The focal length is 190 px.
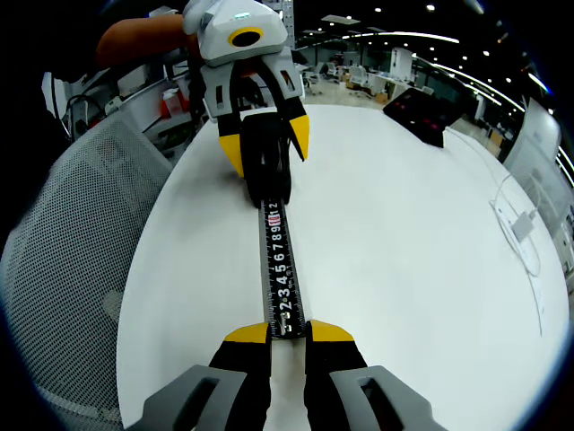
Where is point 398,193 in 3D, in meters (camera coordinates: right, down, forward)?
(0.137, -0.044, 0.208)

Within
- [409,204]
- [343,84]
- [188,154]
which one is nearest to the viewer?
[409,204]

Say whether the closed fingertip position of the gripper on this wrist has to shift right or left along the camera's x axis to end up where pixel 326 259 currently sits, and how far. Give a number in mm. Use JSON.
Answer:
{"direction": "right", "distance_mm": 28}

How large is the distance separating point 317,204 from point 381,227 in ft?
0.234

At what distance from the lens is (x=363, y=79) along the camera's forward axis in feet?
9.082

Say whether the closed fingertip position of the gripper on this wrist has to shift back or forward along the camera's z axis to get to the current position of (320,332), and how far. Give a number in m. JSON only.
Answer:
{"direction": "back", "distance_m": 0.035}

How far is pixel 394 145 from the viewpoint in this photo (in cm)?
29.0

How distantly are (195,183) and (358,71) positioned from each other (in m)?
4.264

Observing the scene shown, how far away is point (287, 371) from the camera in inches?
4.06

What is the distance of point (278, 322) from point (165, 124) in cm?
126.9

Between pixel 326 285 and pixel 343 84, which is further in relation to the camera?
pixel 343 84

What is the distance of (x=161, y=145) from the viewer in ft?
3.952

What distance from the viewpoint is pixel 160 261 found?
16.0cm

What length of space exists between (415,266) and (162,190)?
0.338 meters

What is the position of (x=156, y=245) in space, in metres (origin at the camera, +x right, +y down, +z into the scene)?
(-0.146, 0.019, 0.173)

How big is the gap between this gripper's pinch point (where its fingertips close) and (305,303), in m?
0.014

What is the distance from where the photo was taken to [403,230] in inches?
6.85

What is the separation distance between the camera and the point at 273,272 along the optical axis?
0.467ft

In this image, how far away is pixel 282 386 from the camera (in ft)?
0.314

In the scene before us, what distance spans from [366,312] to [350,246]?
61 mm

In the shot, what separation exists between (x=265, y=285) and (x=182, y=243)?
0.330 feet

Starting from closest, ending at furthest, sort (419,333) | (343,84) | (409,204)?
1. (419,333)
2. (409,204)
3. (343,84)

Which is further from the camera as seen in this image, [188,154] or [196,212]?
[188,154]

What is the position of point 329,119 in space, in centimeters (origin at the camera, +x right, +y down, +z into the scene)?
(8.9, -23.8, 36.4)

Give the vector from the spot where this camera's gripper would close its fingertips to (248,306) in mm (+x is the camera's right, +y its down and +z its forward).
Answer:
(-35, -2, 9)

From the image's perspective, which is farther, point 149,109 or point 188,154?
point 149,109

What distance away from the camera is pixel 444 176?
238 millimetres
